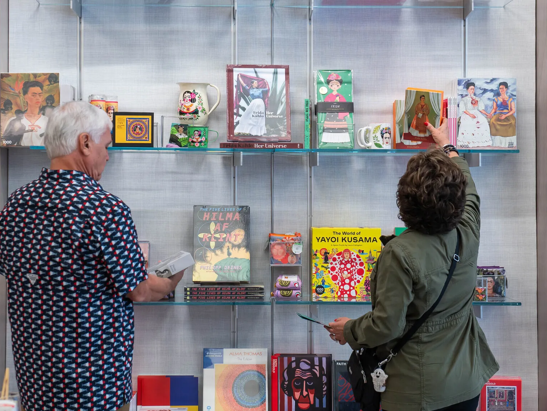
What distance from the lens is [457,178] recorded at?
1782 millimetres

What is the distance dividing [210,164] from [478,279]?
52.7 inches

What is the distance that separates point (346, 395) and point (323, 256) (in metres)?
0.65

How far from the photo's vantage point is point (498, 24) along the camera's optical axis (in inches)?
114

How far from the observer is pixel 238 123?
263cm

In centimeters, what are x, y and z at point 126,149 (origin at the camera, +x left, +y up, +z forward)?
(66, 25, 262)

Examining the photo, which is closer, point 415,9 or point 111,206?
point 111,206

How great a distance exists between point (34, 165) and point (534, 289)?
2429 millimetres

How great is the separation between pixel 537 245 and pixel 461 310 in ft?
3.69

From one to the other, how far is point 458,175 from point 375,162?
3.56 ft

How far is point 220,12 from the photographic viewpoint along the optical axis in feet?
9.31

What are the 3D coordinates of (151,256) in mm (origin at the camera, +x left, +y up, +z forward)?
(587, -247, 2790)

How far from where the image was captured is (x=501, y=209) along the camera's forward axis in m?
2.87

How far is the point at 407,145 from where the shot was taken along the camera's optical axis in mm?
2702

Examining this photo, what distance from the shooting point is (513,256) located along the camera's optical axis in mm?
2851

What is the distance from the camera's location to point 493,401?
110 inches

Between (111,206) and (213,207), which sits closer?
(111,206)

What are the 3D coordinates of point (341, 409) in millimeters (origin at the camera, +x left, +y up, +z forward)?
(-310, -938, 2725)

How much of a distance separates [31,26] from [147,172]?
88cm

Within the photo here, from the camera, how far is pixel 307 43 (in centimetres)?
285
